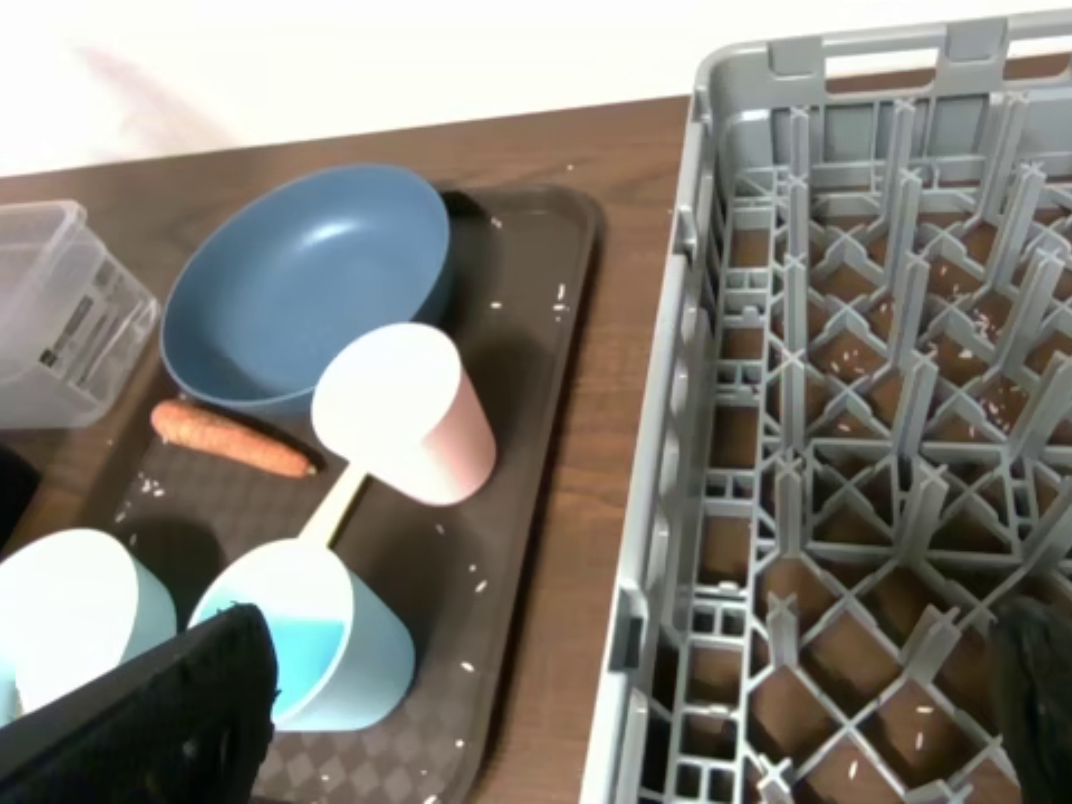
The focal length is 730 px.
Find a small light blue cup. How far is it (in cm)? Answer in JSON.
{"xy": [358, 671], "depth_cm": 30.1}
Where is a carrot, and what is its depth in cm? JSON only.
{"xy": [193, 427], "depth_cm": 44.8}
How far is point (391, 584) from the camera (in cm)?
38.9
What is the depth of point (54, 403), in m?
0.479
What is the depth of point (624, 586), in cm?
26.2
